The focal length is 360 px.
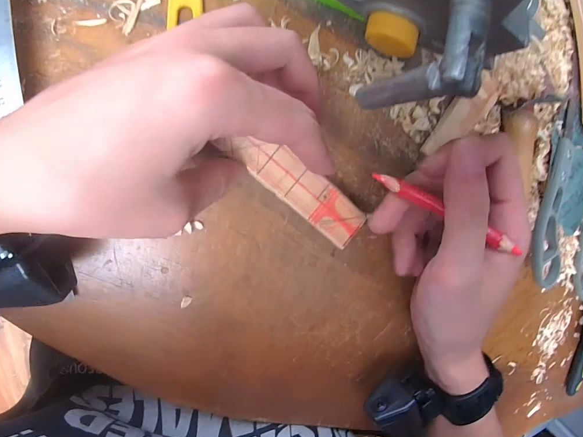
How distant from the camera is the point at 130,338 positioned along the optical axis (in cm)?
19.0

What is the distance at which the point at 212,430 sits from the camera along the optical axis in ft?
0.79

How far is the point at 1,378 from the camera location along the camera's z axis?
869mm

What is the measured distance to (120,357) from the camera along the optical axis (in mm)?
190

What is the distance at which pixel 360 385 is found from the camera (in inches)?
9.44

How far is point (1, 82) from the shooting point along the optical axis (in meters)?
0.13

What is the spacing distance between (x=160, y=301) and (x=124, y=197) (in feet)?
0.35

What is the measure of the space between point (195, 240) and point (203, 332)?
5.7 cm

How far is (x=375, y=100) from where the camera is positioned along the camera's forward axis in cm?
19.8

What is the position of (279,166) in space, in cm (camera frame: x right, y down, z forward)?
(-0.5, -2.6, 18.0)

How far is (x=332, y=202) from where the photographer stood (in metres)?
0.19

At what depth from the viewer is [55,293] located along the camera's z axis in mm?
131

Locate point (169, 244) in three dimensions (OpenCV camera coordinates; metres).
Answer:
(-0.066, 0.014, 0.186)

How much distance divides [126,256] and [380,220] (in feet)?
0.45

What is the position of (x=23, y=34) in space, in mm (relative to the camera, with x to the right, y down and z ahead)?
(-141, -110, 139)
